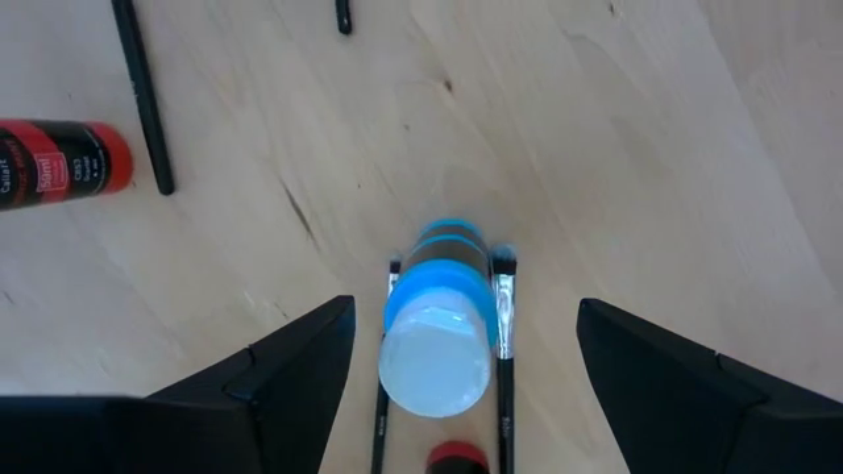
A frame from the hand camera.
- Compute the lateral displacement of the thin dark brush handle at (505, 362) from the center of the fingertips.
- right: 2.7 centimetres
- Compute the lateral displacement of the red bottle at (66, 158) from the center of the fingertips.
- left: 15.1 centimetres
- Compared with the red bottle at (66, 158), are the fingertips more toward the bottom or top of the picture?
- bottom
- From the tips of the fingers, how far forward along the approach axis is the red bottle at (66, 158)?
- 6.9 centimetres
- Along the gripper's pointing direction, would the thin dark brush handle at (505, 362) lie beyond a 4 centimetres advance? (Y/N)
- Y
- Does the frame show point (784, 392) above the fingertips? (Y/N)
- N
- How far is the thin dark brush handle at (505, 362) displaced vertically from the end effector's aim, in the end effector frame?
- down: 6.7 centimetres
